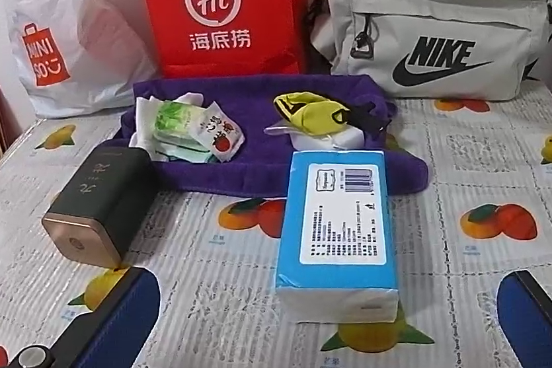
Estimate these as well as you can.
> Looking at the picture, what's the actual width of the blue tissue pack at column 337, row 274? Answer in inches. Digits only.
3.4
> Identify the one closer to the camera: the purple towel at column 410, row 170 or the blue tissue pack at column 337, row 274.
blue tissue pack
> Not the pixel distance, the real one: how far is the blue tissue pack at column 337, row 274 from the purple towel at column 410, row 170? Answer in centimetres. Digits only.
17.8
